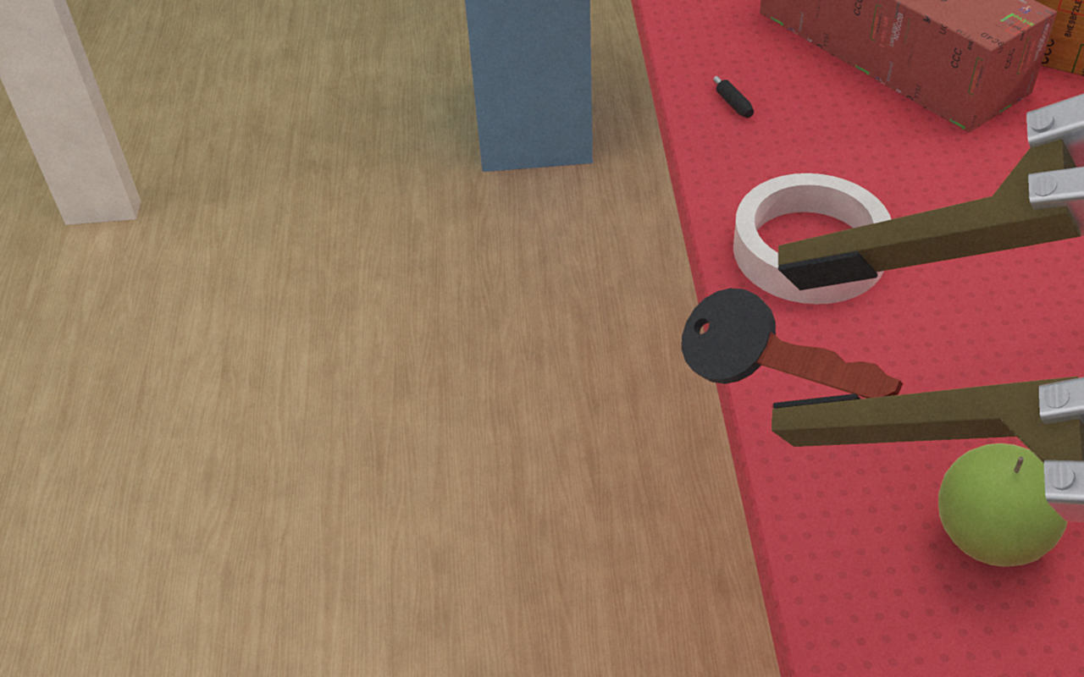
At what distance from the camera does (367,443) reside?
1830mm

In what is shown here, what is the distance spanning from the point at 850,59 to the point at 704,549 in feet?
2.965

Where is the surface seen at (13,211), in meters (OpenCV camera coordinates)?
(-0.976, -0.234, 2.235)

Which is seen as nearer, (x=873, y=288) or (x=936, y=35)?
(x=873, y=288)

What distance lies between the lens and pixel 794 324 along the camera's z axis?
0.752 meters

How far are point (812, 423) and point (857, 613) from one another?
399 millimetres

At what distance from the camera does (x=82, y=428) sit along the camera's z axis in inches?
73.80

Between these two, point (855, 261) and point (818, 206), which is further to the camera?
point (818, 206)

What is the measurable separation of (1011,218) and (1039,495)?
0.396m

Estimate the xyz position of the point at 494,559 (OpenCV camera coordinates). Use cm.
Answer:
(-6.7, 30.8, 168.1)

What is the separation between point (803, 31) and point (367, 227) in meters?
1.315

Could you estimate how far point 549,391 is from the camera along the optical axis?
1.885m

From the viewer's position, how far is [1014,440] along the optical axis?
2.245ft

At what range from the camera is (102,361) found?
196.9 centimetres

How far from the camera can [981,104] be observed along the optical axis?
858 millimetres

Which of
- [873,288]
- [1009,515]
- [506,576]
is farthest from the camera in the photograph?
[506,576]

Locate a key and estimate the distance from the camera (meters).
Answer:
(757, 344), 0.269 meters

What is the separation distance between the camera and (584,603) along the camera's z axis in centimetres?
162.8
